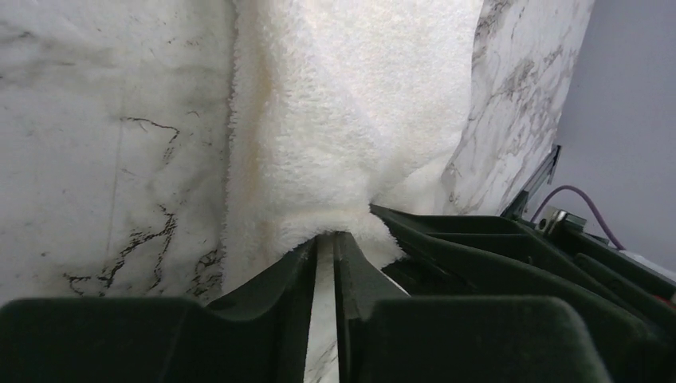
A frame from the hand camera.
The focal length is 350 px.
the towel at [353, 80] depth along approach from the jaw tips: 0.033 m
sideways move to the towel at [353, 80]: 0.012 m to the right
